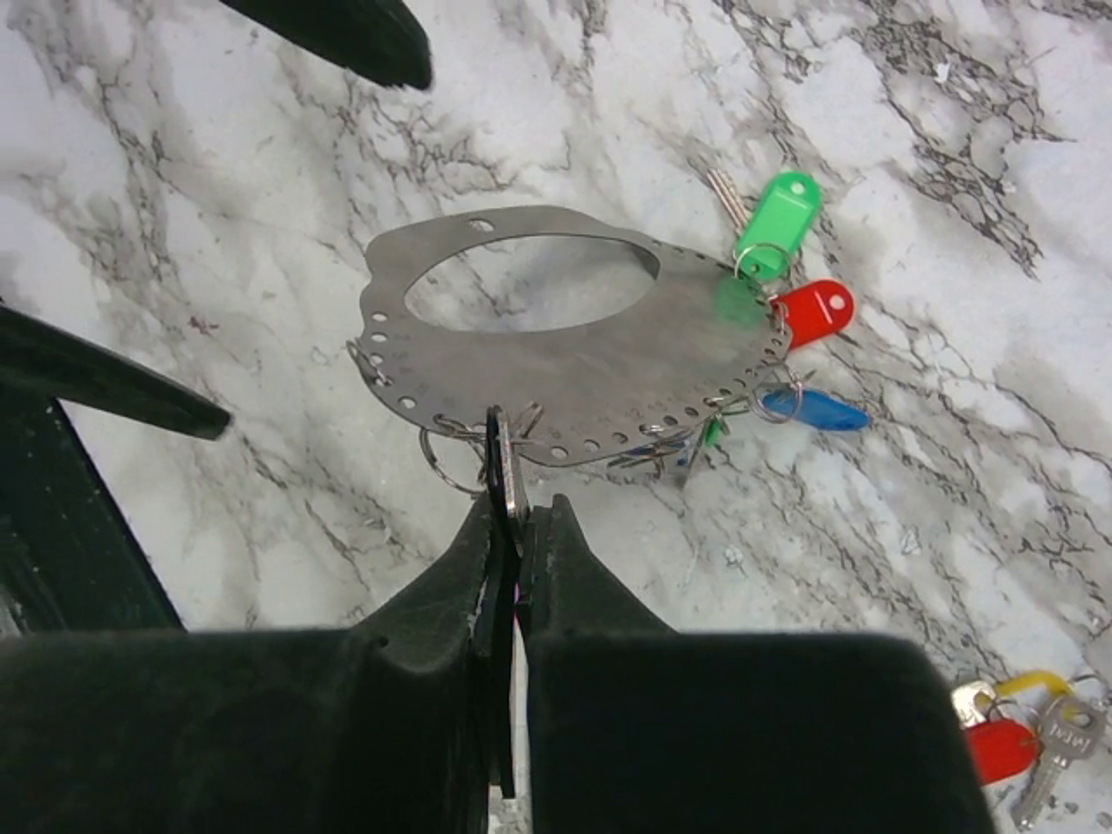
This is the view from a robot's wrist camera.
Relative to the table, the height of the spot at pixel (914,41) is 0.000 metres.
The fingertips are 0.131 metres off the table.
